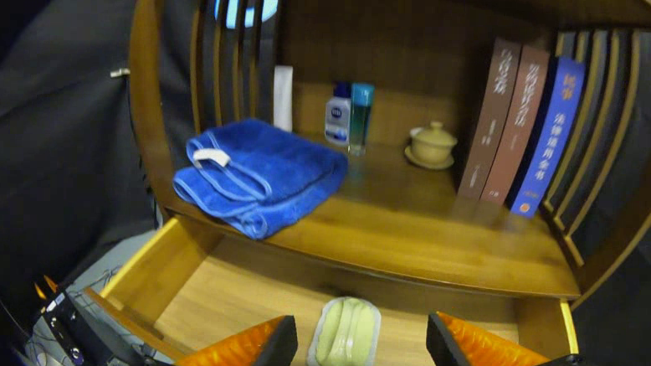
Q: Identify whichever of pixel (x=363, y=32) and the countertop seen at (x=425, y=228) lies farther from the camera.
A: pixel (x=363, y=32)
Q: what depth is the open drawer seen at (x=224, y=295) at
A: 34.3 centimeters
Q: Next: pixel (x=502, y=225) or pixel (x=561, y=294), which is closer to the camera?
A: pixel (x=561, y=294)
